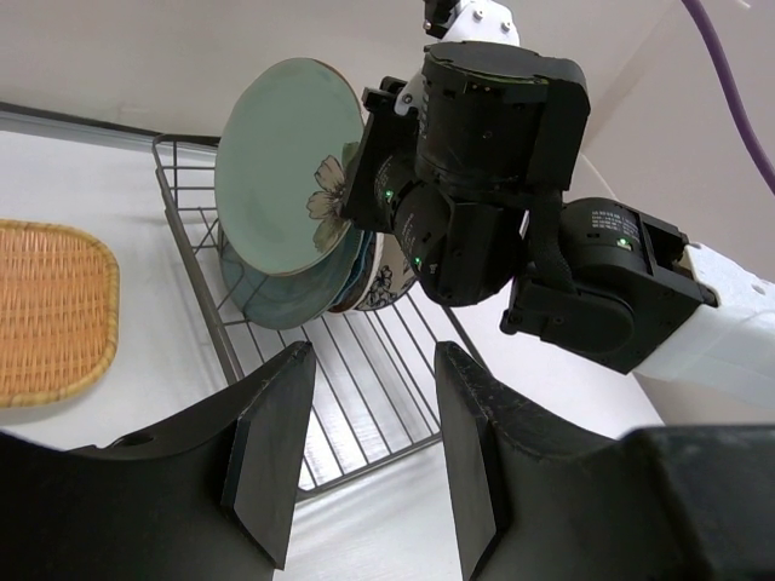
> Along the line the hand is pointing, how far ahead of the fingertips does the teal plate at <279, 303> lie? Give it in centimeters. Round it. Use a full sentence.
Along where the gripper points, the separation between its tips and the teal plate at <279, 303> is 22 centimeters.
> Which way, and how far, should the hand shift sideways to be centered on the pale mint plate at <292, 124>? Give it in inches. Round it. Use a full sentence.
Measured left/right from the fingertips, the pale mint plate at <292, 124> sits 3 inches left.
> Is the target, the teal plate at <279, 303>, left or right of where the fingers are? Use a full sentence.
With the gripper as reference, the teal plate at <279, 303> sits to the left.
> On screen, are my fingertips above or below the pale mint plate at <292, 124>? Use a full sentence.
In the frame, the fingertips are below the pale mint plate at <292, 124>.
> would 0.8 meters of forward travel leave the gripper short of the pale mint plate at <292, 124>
no
